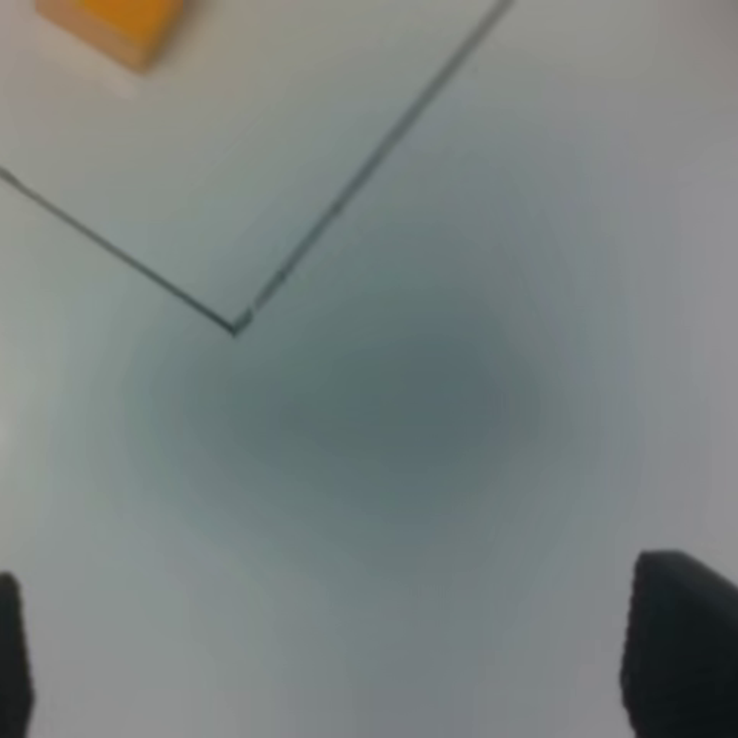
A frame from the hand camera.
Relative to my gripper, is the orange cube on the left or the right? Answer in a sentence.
In this image, the orange cube sits on the gripper's left.
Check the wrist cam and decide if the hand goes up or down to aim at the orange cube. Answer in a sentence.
To be aimed dead at the orange cube, I should move in my camera view up.
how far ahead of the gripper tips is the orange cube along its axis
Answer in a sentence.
Along where the gripper points, the separation between its tips and the orange cube is 23.2 centimetres.
